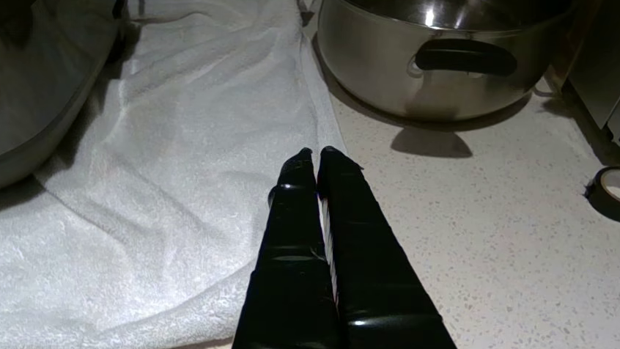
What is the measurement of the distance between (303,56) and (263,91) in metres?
0.081

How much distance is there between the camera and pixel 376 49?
424 mm

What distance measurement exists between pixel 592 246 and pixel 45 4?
45.4cm

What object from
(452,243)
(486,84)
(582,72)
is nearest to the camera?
(452,243)

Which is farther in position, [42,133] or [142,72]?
[142,72]

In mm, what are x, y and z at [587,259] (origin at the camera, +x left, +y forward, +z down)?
(-212, 370, 65)

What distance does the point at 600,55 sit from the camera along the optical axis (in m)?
0.450

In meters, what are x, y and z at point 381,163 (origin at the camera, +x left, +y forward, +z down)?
(-0.064, 0.435, -0.010)

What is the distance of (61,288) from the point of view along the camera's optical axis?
322mm

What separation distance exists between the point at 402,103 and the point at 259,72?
16.6 cm

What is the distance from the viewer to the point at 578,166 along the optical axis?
44.0cm

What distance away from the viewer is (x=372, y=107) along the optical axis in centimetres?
49.7

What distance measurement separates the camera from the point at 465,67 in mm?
349

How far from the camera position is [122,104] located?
0.458 m

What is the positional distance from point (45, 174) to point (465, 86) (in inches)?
14.40

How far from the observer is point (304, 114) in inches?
18.64

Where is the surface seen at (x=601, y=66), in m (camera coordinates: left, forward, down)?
(-0.266, 0.447, -0.099)

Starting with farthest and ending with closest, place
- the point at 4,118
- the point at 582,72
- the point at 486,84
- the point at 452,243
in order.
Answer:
1. the point at 582,72
2. the point at 486,84
3. the point at 452,243
4. the point at 4,118

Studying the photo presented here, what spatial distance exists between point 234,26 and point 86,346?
0.413 metres

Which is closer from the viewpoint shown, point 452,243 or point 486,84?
point 452,243

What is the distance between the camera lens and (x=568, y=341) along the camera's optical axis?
1.053ft

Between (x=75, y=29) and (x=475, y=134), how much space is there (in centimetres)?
37.6

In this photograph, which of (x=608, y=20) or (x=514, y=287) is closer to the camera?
(x=514, y=287)
